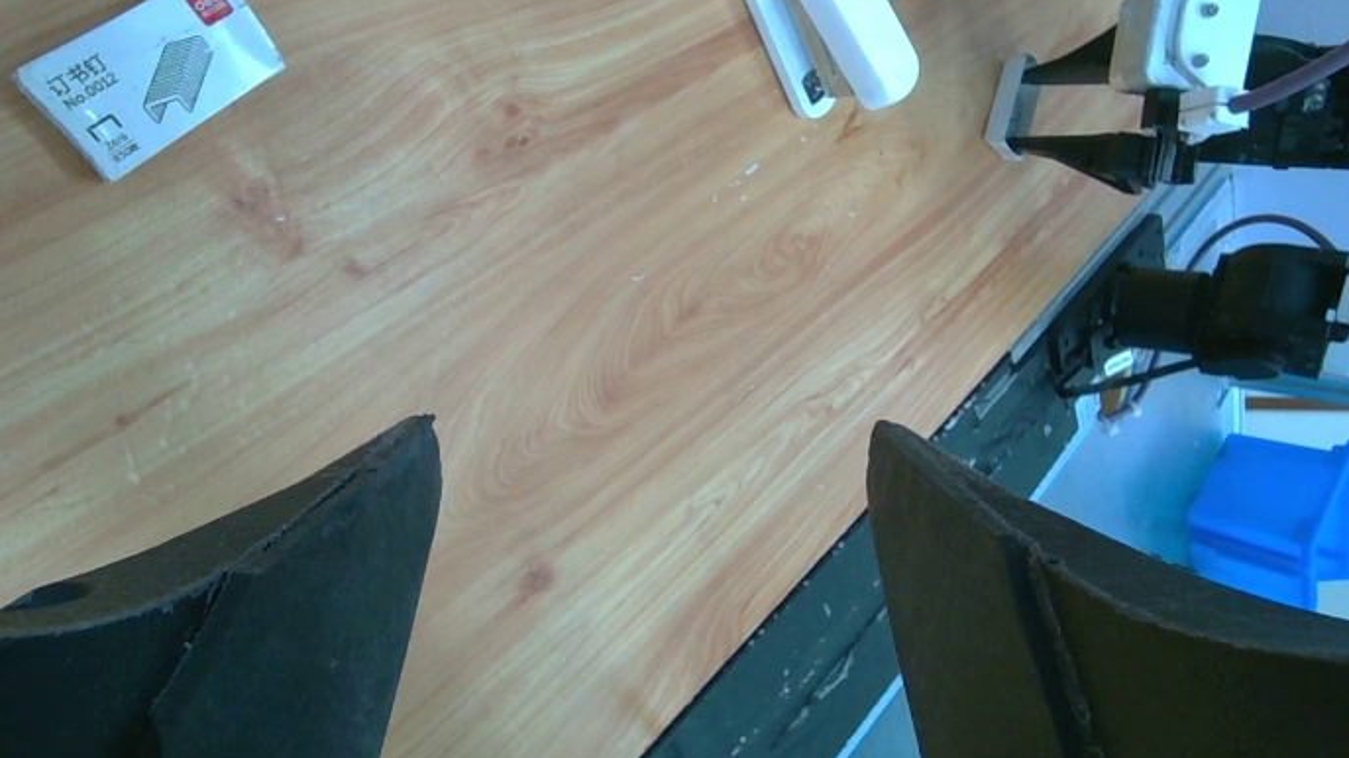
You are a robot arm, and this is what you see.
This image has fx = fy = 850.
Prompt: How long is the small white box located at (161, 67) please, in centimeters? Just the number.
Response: 5.3

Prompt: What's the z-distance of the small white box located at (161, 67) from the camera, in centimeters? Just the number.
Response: 20.9

